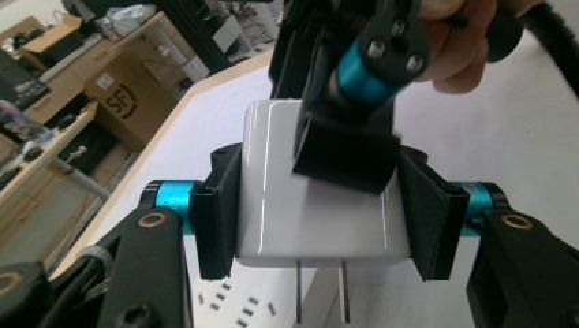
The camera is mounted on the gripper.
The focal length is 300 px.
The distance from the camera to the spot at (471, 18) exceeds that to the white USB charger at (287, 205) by 1.5 in.
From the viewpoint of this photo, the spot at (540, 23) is 9.4 in away.
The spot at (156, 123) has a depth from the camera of 98.8 in.
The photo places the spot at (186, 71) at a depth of 88.1 in.
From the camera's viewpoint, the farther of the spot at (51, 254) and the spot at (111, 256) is the spot at (51, 254).
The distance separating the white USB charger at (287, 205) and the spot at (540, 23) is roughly 11.2 in.
